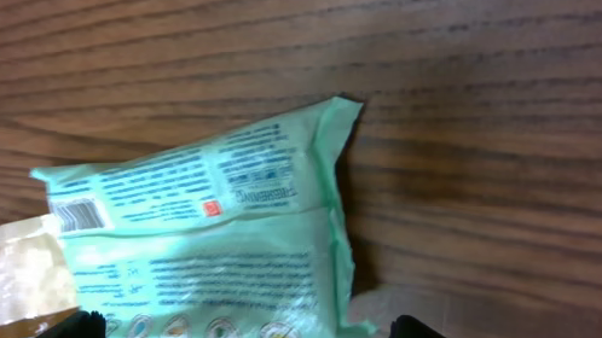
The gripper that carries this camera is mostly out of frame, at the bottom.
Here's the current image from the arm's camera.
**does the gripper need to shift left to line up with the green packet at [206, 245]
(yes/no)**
yes

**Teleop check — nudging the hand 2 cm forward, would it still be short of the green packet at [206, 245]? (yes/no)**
yes

